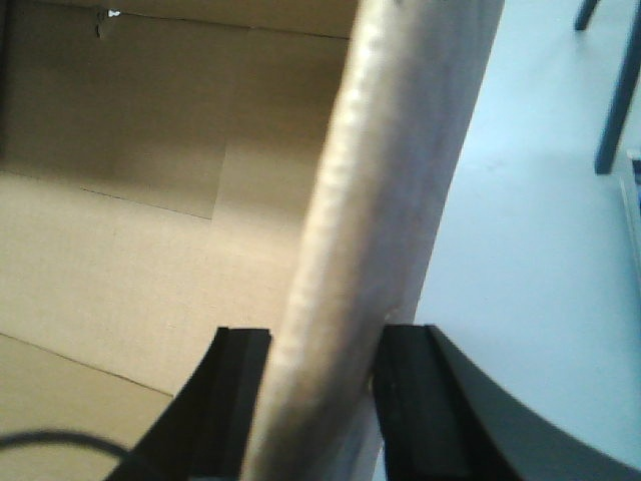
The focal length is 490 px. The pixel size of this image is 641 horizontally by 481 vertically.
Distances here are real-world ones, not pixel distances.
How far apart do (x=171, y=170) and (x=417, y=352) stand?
289 mm

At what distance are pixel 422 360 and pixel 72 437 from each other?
0.253 m

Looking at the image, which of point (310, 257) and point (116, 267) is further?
point (116, 267)

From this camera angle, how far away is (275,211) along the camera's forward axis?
33.1 centimetres

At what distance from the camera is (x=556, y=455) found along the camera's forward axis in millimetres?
67

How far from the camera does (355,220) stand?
9.1cm

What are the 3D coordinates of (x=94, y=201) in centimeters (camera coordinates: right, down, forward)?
(-16.7, -1.6, 37.1)

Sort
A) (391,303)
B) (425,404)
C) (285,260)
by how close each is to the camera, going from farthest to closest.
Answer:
(285,260)
(391,303)
(425,404)

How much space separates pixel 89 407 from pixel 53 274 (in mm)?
114

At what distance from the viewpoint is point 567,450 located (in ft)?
0.225

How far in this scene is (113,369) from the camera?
356 millimetres

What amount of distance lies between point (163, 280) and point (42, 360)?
0.108 m

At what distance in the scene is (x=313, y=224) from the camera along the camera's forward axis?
9.1 cm

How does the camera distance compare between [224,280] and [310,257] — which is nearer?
[310,257]

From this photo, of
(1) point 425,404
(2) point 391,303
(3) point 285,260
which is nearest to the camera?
(1) point 425,404

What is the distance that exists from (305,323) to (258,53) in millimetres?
284

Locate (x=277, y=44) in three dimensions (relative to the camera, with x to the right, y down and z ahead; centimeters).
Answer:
(-2.8, -11.9, 33.1)

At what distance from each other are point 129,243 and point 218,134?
3.94 inches

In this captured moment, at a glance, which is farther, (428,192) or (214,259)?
(214,259)

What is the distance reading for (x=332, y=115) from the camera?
12.77 inches

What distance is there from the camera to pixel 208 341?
33.2 cm

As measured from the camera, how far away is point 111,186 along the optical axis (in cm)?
36.7

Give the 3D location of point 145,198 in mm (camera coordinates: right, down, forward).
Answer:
(-125, -18, 358)
